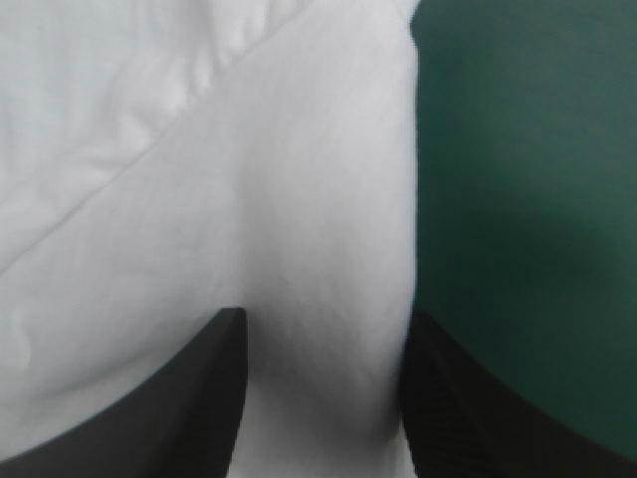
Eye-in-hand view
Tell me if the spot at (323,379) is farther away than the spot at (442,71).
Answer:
Yes.
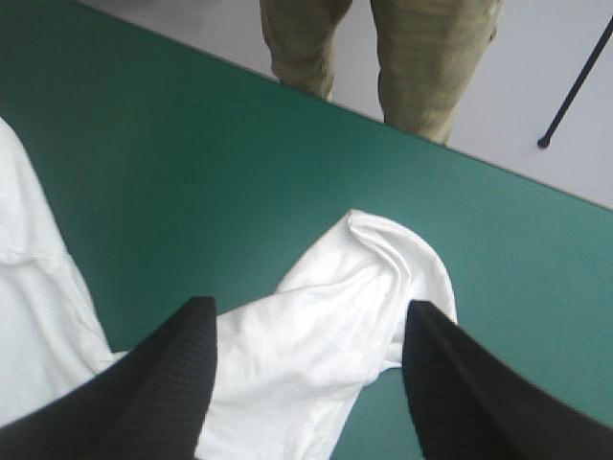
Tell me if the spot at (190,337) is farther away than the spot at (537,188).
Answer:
No.
